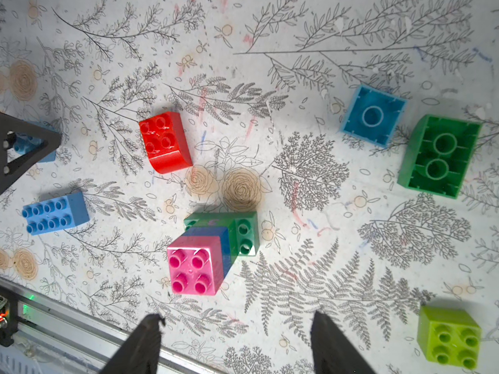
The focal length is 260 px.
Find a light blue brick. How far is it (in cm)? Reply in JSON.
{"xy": [53, 215], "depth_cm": 27.3}
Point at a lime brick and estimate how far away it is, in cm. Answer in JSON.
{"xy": [448, 338], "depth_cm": 18.9}
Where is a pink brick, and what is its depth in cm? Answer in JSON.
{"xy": [194, 252], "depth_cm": 17.0}
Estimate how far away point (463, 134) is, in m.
0.17
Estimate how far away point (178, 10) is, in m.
0.23
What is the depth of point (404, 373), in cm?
22.2
